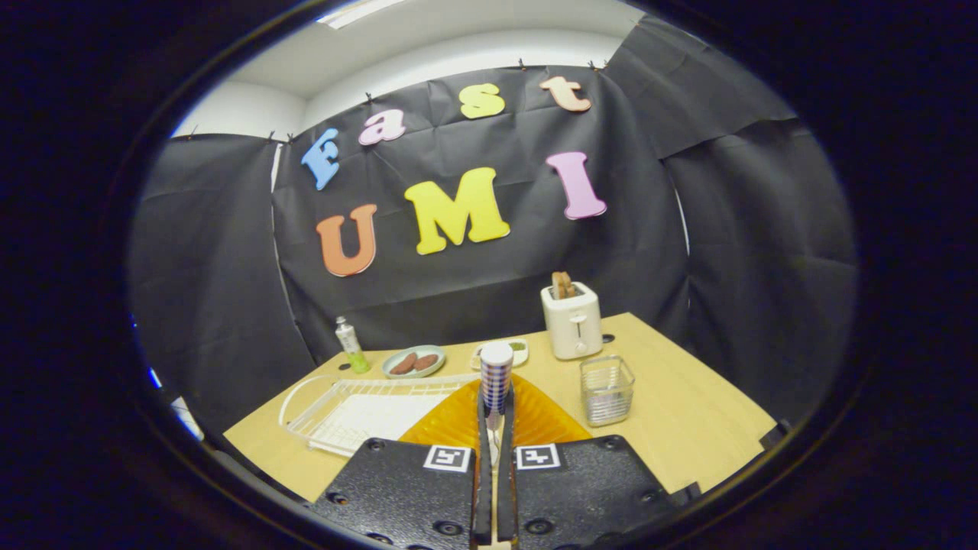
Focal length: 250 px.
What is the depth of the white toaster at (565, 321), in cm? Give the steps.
Real span: about 13.2 cm
Edge pixels: (545, 325), (600, 315)
Span in pixels = sqrt((600 - 545)^2 + (325 - 315)^2) = 56 px
Depth = focal length * real span / span in pixels = 250 * 13.2 / 56 = 58.9 cm
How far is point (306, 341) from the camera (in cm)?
86.1
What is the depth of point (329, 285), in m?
0.857
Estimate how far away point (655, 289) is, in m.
0.836
